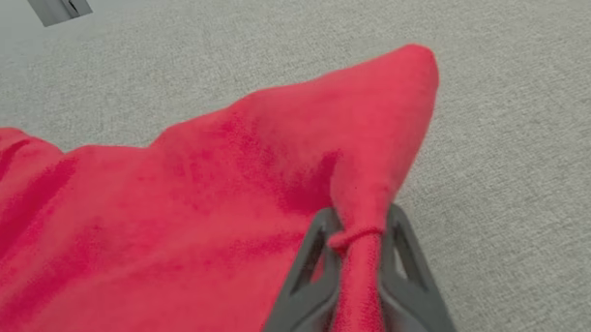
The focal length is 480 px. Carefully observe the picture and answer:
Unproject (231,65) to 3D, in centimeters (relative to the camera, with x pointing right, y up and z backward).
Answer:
(-3.7, 6.0, -29.1)

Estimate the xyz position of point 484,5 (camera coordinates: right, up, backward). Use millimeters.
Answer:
(118, 101, -290)

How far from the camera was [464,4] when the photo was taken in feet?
0.973

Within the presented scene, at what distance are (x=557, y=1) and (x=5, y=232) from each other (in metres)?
0.309

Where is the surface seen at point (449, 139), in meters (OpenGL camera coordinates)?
(0.068, 0.012, -0.208)

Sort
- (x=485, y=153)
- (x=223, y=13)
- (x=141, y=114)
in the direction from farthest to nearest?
(x=223, y=13) > (x=141, y=114) > (x=485, y=153)

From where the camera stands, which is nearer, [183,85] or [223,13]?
[183,85]

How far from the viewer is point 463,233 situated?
17.2 centimetres

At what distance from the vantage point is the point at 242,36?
12.49 inches

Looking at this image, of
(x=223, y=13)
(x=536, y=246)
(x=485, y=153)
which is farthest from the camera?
(x=223, y=13)

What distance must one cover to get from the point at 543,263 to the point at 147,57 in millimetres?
266

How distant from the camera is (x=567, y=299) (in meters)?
0.147

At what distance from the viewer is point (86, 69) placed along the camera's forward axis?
32.8cm

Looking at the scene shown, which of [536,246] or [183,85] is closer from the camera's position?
[536,246]

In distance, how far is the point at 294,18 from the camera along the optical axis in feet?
1.063

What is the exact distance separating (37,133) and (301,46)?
154mm

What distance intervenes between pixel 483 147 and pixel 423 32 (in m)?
0.105

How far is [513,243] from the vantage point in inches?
6.50

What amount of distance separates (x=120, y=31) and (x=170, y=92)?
4.73 inches

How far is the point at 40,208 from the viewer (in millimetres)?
185

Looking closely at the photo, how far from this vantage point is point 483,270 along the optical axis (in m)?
0.161
